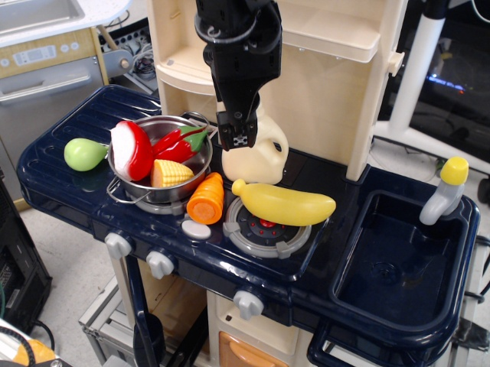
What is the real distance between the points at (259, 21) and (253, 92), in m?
0.049
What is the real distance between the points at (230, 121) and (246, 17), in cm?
6.8
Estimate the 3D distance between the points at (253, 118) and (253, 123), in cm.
0.4
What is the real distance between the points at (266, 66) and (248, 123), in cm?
4.1
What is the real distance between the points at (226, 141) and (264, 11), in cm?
9.4
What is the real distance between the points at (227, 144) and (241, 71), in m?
0.056
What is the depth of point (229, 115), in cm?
31.7
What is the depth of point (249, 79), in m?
0.330
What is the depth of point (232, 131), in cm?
33.4
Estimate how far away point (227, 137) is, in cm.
33.9
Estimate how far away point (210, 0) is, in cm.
27.4
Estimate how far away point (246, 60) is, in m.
0.312
